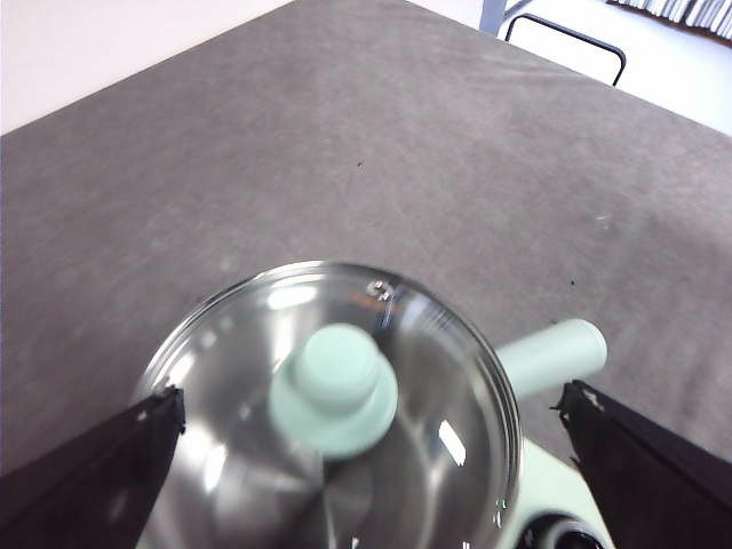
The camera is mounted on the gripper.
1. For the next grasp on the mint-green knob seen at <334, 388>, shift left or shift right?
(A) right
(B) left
(B)
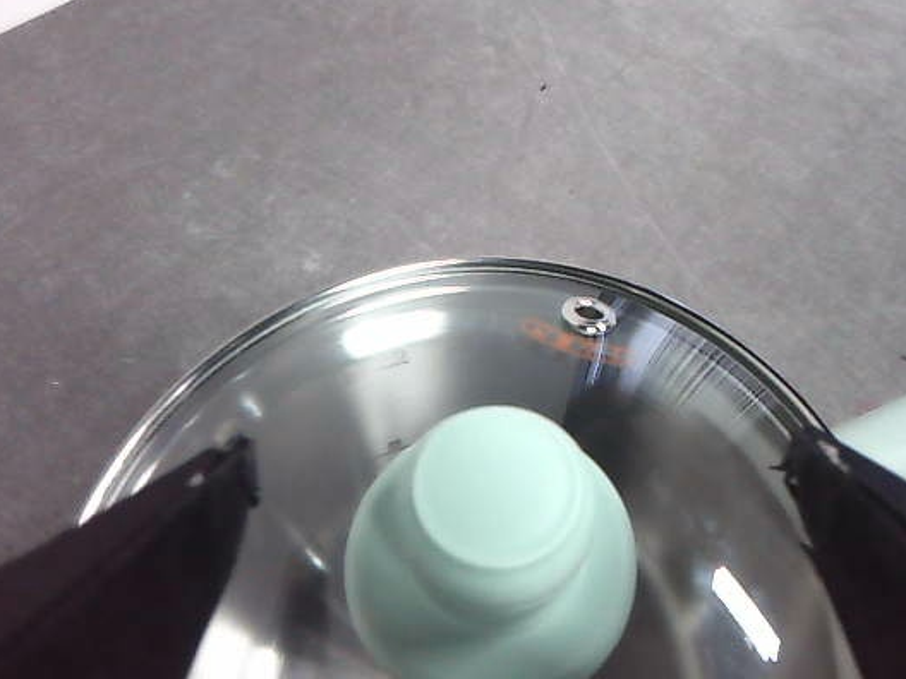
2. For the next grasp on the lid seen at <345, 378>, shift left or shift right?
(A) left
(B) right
(A)
